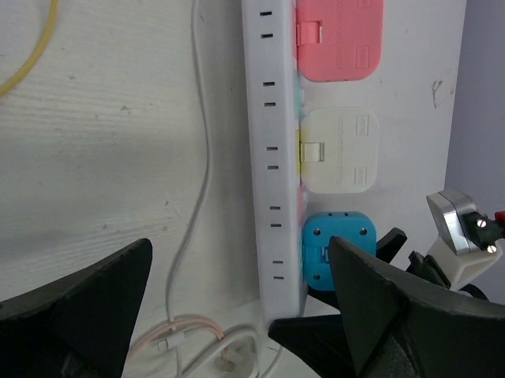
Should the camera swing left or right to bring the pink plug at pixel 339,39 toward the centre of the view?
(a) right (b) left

a

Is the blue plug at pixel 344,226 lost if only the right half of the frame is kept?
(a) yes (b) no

b

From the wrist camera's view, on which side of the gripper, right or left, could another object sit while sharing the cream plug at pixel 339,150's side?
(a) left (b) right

b

